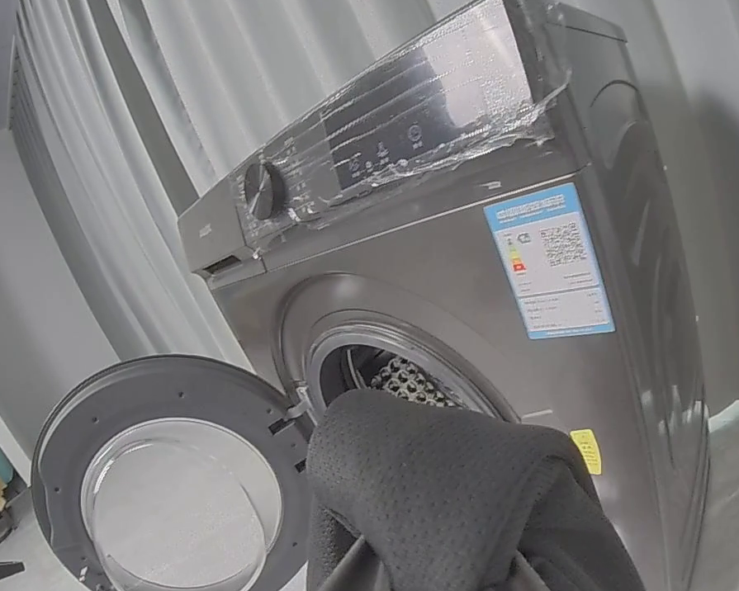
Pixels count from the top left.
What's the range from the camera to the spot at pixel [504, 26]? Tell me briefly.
Relative to the camera, the spot at pixel [504, 26] sits at a depth of 8.9 inches.
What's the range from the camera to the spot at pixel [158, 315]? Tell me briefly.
Relative to the camera, the spot at pixel [158, 315] sits at a depth of 89.3 inches.
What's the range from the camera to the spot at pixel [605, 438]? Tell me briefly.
Relative to the camera, the spot at pixel [605, 438] sits at a depth of 12.5 inches.
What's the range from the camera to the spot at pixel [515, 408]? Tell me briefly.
Relative to the camera, the spot at pixel [515, 408] sits at a depth of 15.0 inches.
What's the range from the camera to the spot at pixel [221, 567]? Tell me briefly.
Relative to the camera, the spot at pixel [221, 567] sits at a depth of 24.6 inches.
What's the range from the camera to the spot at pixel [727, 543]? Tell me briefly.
Relative to the camera, the spot at pixel [727, 543] sits at a depth of 20.9 inches.
